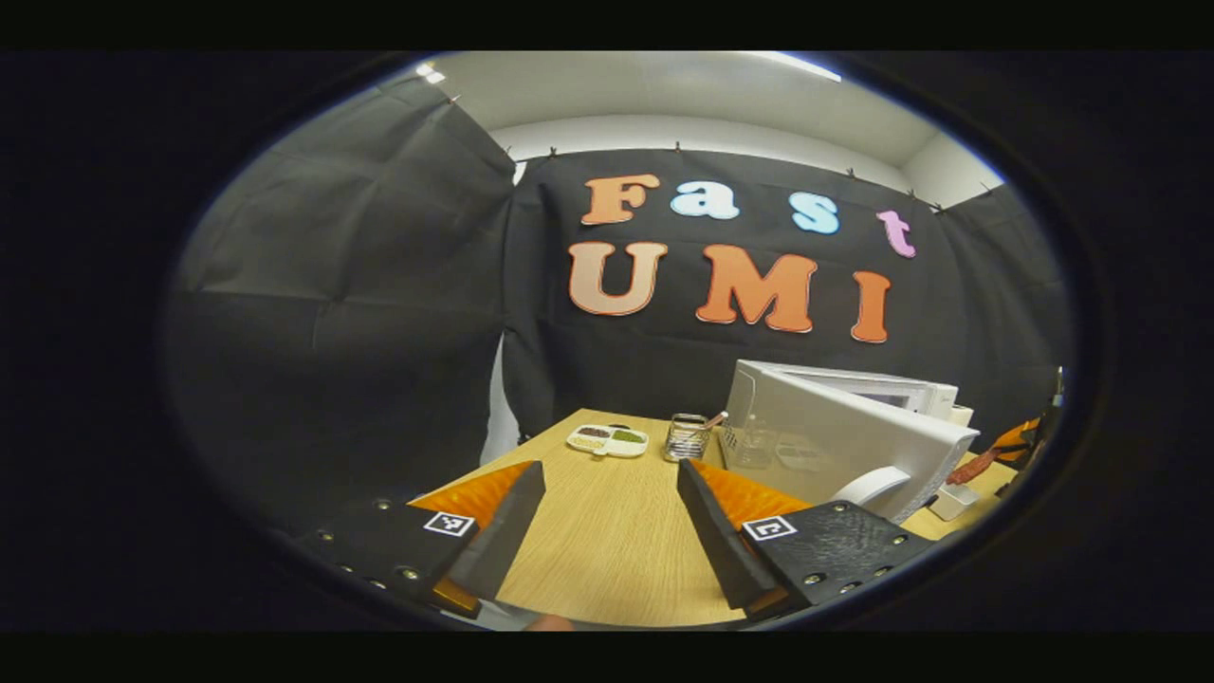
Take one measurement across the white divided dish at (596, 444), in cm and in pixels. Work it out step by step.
Actual size ≈ 17.0 cm
Edges: (567, 437), (648, 444)
Apparent size = √((648 − 567)² + (444 − 437)²) = 81 px
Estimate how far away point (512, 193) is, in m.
1.145
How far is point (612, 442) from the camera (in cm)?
59.2
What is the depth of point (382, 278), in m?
0.619
